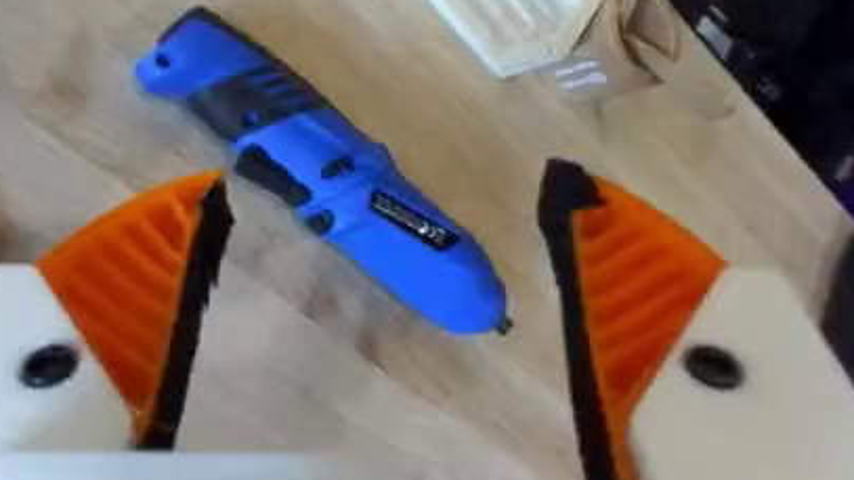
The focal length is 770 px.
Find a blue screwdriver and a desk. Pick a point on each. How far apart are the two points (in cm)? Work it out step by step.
Blue screwdriver: at (317, 200), depth ~ 34.3 cm
Desk: at (1, 82), depth ~ 31.7 cm
Offset in the image plane ~ 13.8 cm
Depth offset = 34.3 - 31.7 = 2.6 cm
Straight-line distance = sqrt(offset in the image plane**2 + depth offset**2) = sqrt(13.8**2 + 2.6**2) = 14.0 cm
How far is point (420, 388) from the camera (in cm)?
40.3
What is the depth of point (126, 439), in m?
0.106
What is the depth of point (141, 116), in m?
0.346
